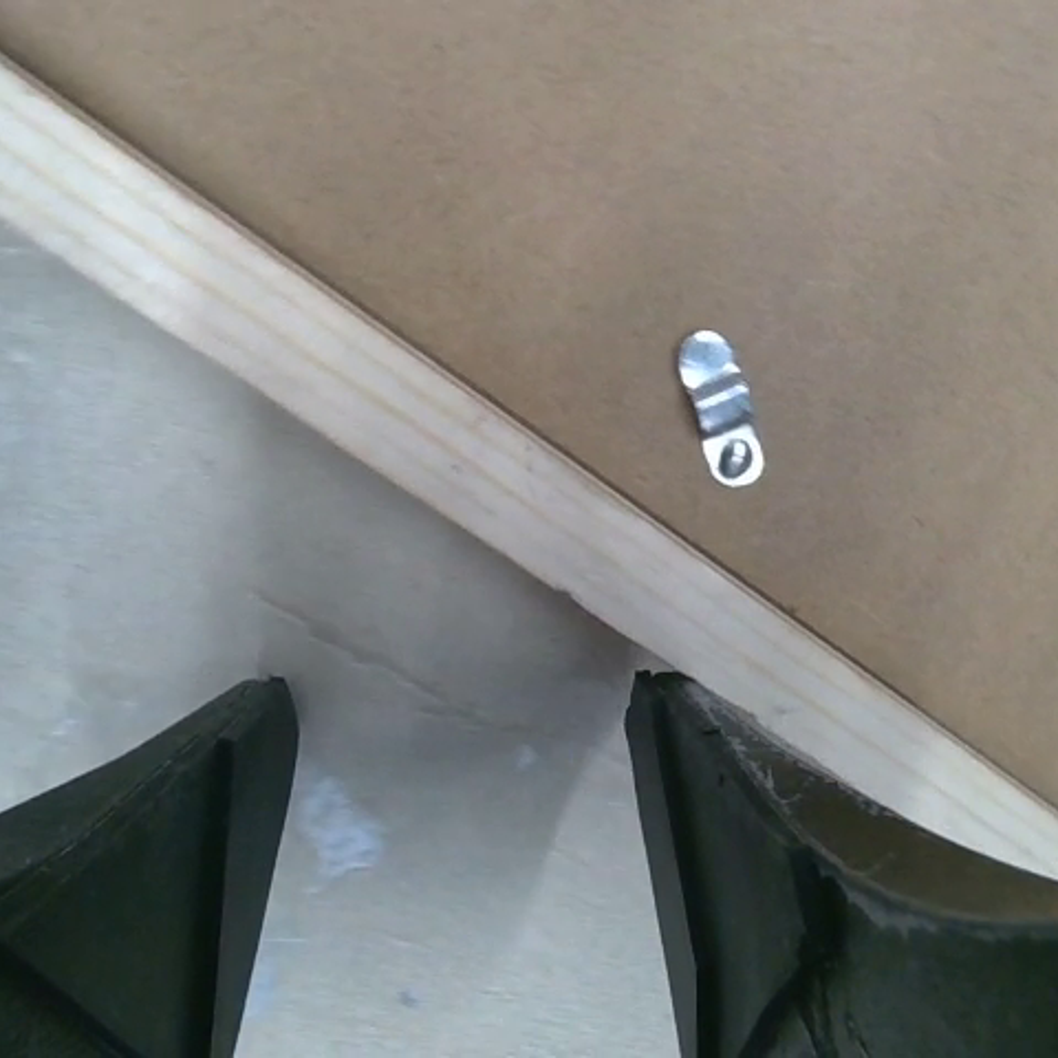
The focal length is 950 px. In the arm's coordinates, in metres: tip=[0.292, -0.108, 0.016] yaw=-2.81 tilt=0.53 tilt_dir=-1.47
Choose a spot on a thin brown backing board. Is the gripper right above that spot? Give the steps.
Thin brown backing board: at (1043, 225)
Where the gripper would land: (464, 682)
Offset right in the image ~ 0.083 m
Offset up in the image ~ 0.071 m
Image right, in the arm's axes = (cos(yaw), sin(yaw)) = (cos(-2.81), sin(-2.81)) = (-0.946, -0.326)
Image up, in the arm's axes = (-sin(yaw), cos(yaw)) = (0.326, -0.946)
Move = offset right * image right + offset up * image up = 0.083 * (-0.946, -0.326) + 0.071 * (0.326, -0.946) = (-0.055, -0.094) m
Target = tip + move = (0.292, -0.108) + (-0.055, -0.094) = (0.237, -0.202) m
Distance to move = sqrt((-0.055)**2 + (-0.094)**2) = 0.109 m
Lined up (within 0.02 m)? 0.109 >= 0.02, so no
